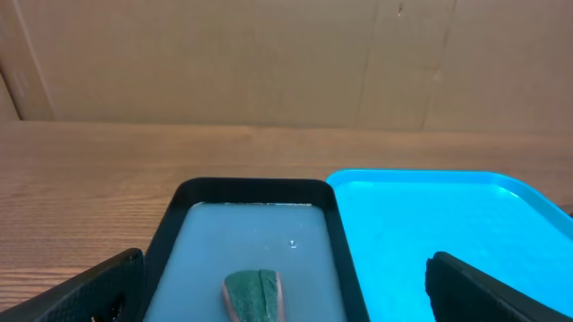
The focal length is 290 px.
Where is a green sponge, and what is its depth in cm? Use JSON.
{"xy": [252, 286], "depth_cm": 24.6}
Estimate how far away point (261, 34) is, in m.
0.539
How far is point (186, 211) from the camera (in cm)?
35.5
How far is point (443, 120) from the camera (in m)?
0.631
